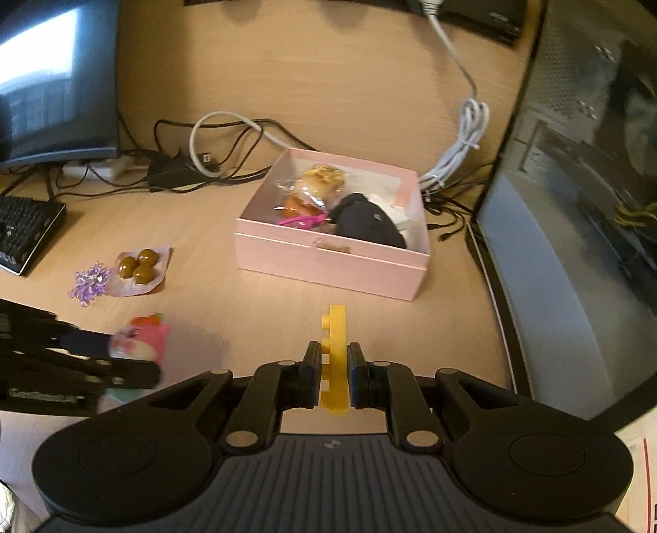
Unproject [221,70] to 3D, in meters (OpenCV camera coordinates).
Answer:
(-0.169, -0.316, 0.373)

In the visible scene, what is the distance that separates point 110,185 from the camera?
433 millimetres

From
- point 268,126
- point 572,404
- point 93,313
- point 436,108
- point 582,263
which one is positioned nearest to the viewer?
point 572,404

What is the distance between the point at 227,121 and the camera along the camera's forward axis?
1.413 feet

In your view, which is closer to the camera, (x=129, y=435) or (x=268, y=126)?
(x=129, y=435)

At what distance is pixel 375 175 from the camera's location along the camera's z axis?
17.09 inches

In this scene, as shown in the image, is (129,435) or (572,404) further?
(572,404)

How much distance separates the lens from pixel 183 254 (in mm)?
342

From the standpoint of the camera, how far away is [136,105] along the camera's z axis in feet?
1.337

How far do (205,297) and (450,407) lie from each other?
28.3 cm

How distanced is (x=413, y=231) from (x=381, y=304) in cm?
10.6

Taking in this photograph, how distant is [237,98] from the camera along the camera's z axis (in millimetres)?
406

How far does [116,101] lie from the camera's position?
0.928 ft

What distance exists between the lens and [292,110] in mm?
419

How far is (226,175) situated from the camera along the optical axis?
47.7 centimetres

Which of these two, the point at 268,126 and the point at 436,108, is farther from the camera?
the point at 268,126

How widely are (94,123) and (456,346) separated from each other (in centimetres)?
55.3

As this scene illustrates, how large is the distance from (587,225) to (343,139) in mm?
383

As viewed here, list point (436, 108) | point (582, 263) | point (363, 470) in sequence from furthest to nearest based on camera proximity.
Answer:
point (436, 108)
point (582, 263)
point (363, 470)

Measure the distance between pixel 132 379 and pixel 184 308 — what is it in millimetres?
157

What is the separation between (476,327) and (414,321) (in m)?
0.078

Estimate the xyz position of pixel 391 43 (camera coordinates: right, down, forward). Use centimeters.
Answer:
(8.4, -32.0, 32.9)

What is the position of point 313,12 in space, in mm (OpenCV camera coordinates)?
(-24, -361, 305)
